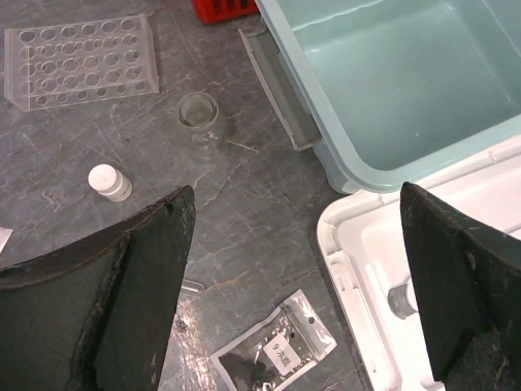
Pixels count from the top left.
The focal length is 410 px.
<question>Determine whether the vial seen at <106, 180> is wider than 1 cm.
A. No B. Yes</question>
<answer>B</answer>
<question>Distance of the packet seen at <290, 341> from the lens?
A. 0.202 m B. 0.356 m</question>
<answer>B</answer>
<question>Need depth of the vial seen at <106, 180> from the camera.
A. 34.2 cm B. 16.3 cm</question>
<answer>A</answer>
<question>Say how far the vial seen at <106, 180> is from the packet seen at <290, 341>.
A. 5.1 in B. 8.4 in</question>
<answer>B</answer>
